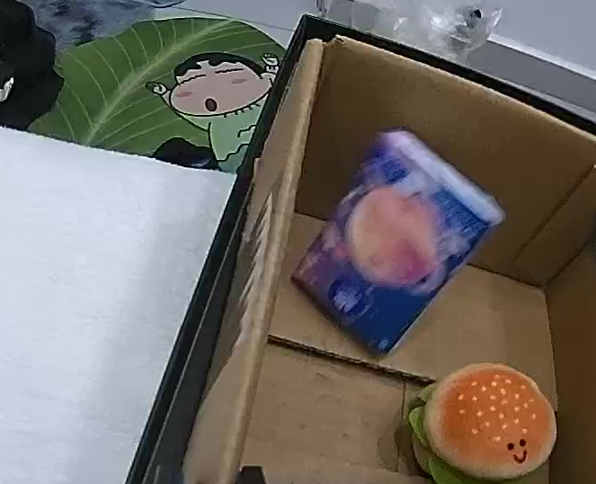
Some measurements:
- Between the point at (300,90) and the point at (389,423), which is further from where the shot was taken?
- The point at (389,423).
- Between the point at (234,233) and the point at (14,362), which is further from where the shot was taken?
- The point at (234,233).
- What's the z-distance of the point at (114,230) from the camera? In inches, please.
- Approximately 11 in.
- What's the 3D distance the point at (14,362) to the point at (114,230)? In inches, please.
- Approximately 3 in.
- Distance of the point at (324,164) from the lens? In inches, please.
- Approximately 11 in.
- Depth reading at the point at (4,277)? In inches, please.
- Approximately 10 in.
